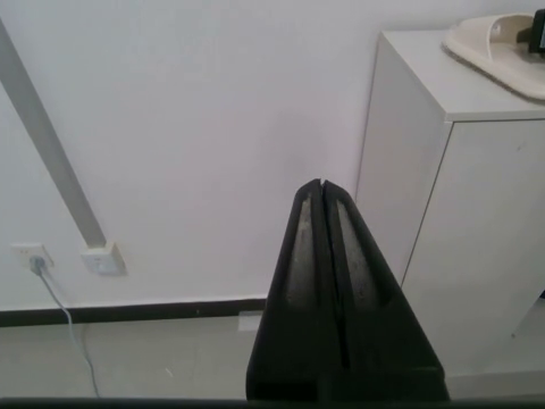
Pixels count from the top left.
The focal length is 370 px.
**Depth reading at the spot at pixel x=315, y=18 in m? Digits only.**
0.509

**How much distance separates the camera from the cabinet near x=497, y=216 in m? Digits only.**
0.403

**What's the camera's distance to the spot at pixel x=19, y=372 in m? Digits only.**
0.874

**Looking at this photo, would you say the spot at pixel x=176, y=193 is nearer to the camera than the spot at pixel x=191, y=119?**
No

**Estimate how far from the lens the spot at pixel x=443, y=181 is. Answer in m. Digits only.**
0.360

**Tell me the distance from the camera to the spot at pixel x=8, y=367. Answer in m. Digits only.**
0.883

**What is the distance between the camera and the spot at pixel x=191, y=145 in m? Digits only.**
0.629

